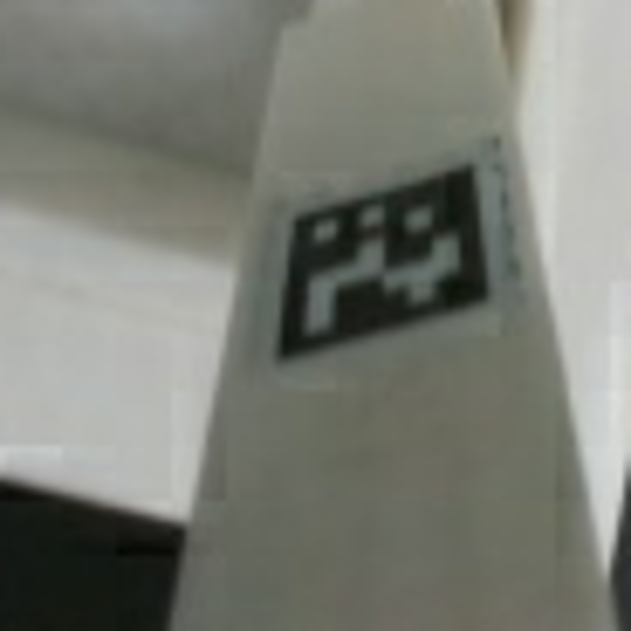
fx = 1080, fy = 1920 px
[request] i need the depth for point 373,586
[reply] 79 mm
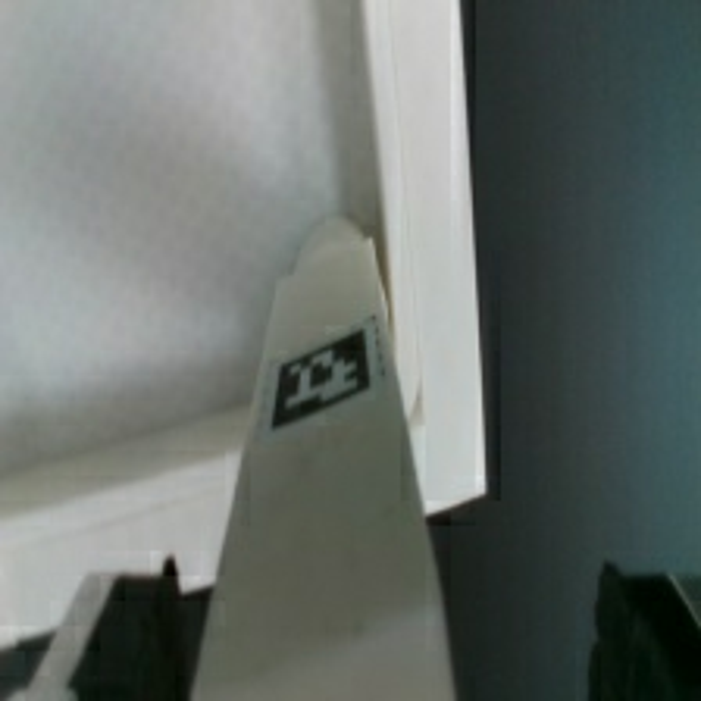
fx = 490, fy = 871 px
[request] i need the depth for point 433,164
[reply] 156 mm
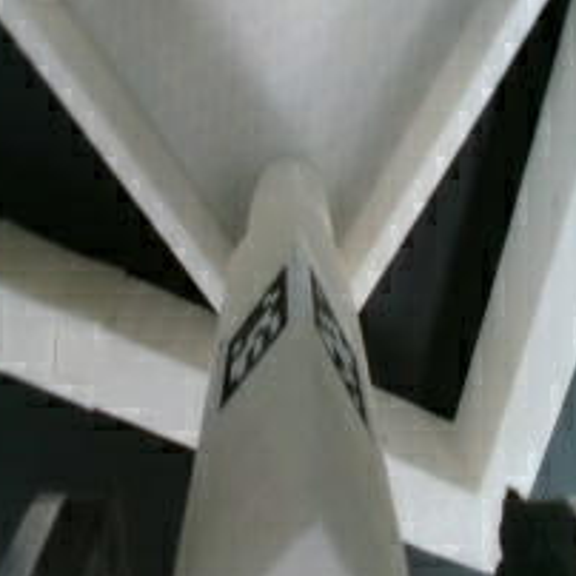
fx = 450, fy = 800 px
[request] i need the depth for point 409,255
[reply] 192 mm
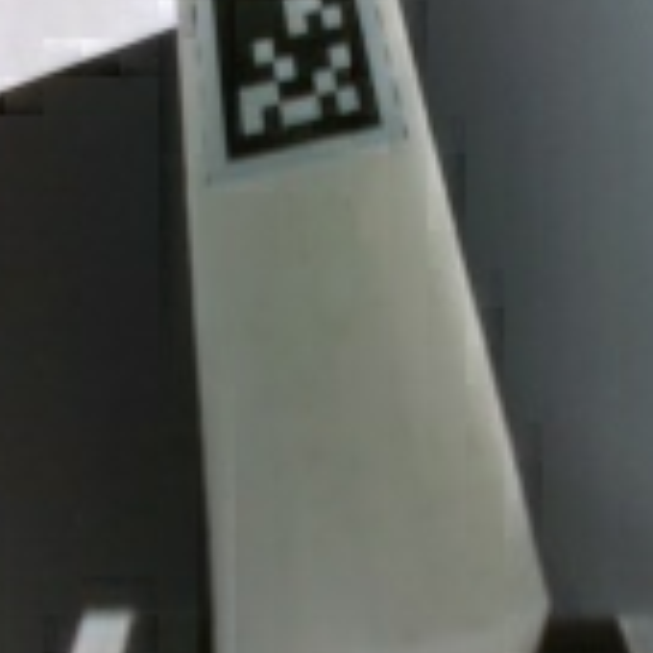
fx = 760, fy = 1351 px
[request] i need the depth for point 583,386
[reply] 350 mm
